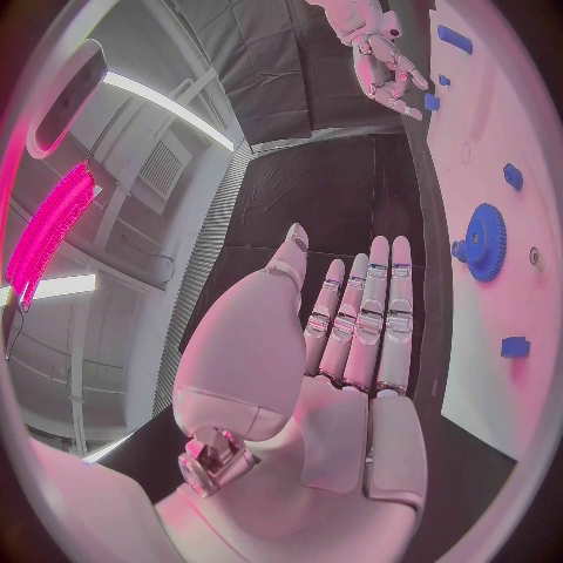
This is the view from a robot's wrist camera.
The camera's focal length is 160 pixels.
what's the real distance pixel (x=345, y=248) to pixel (x=168, y=239)
=> 1.96 meters
I want to know how far pixel (x=345, y=248) is from the camera.
=> 0.75 meters
Does the gap between the lens and pixel (x=185, y=221) exceed 2.8 meters? Write 1 for yes and 0 for no.
=> 0
Seen from the camera, which is farther off, pixel (x=168, y=239) or pixel (x=391, y=199)?
=> Pixel (x=168, y=239)
the depth at pixel (x=367, y=129)?
=> 0.87 meters
In three-dimensional space, how far apart are pixel (x=185, y=221) and pixel (x=391, y=199)?
=> 1.99 meters
Distance of pixel (x=165, y=293) from the lens?
=> 1.45 meters
What distance is pixel (x=181, y=311) from the camera at?
=> 1.28 meters
